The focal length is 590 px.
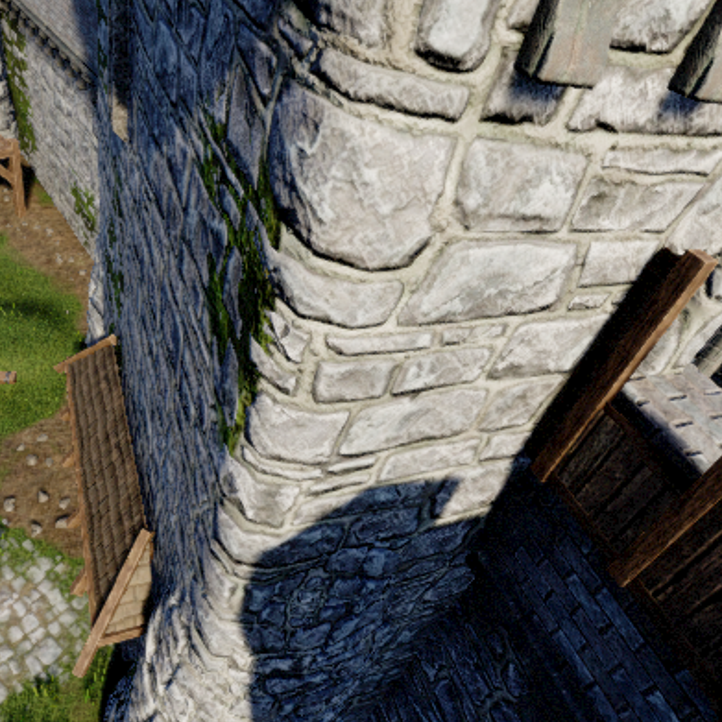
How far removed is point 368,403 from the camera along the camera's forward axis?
396 centimetres

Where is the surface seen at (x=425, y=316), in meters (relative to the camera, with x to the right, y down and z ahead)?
(0.36, -0.28, 3.58)

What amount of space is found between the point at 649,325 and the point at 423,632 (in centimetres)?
566

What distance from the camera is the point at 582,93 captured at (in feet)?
9.51

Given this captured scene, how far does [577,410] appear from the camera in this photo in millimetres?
4785

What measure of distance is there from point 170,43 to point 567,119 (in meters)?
3.70

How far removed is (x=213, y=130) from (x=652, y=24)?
2.69m

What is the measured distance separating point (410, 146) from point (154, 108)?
4.28 meters

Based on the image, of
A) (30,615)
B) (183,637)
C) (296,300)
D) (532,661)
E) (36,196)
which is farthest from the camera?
(36,196)

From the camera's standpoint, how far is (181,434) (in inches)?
236

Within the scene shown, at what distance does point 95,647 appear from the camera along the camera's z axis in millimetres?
8162

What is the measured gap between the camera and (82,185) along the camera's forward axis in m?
19.5

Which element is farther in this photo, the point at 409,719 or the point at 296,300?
the point at 409,719

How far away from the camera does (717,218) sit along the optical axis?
163 inches

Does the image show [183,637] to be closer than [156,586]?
Yes

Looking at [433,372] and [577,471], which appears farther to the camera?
[577,471]

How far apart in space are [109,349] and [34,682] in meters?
6.85

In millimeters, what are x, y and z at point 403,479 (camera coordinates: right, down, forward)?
(311, 939, 4916)

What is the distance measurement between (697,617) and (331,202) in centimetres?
362

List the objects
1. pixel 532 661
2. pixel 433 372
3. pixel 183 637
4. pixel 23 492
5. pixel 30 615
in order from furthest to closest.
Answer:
pixel 23 492
pixel 30 615
pixel 183 637
pixel 532 661
pixel 433 372

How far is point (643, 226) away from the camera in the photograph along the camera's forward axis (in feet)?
12.7

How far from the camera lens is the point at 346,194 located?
2.82 metres

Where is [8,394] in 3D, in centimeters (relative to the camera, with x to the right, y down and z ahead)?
(-1020, 93, 1607)
